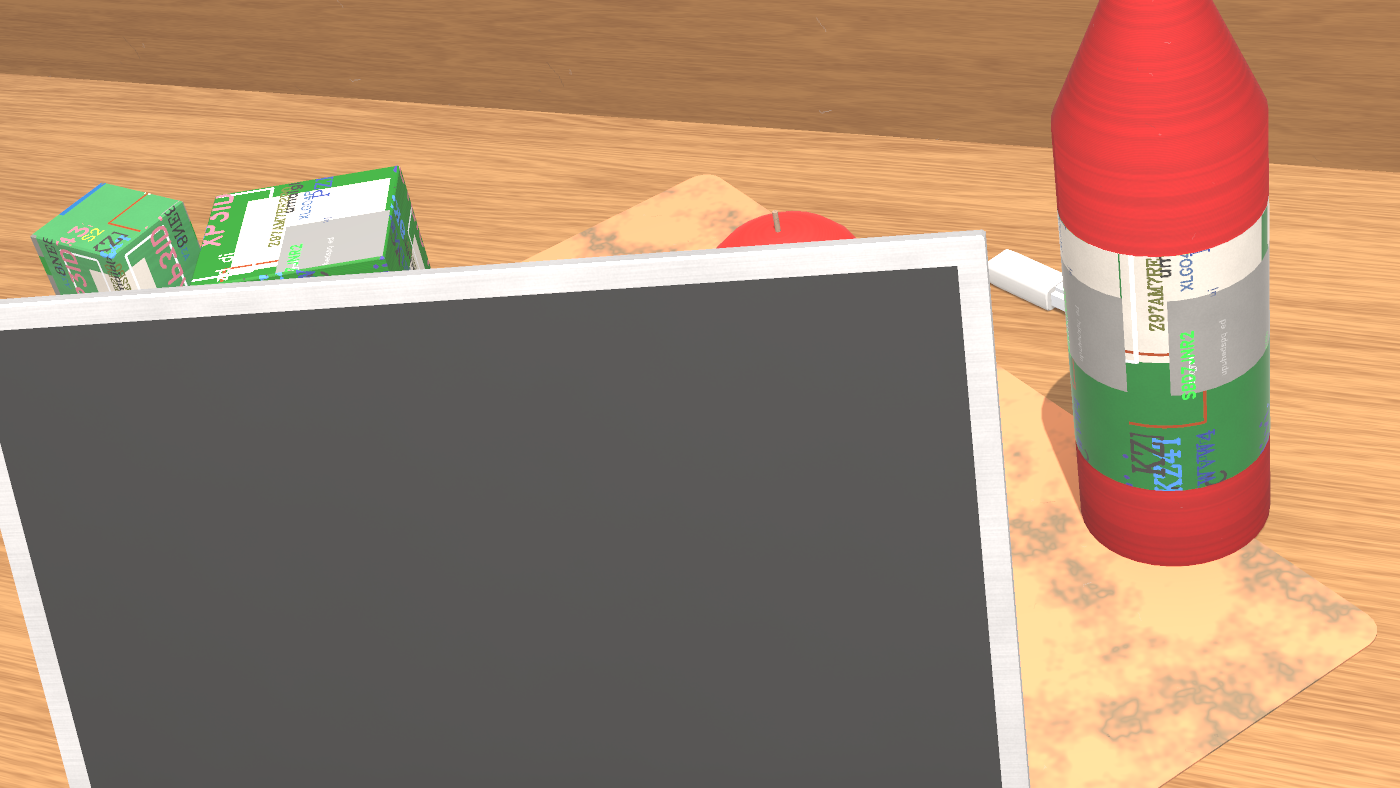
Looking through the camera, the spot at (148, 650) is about 0.75 m away.
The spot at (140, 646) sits 0.75 m from the camera.
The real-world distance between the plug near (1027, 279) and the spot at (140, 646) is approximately 0.44 m.
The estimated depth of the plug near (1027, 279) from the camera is 0.97 m.
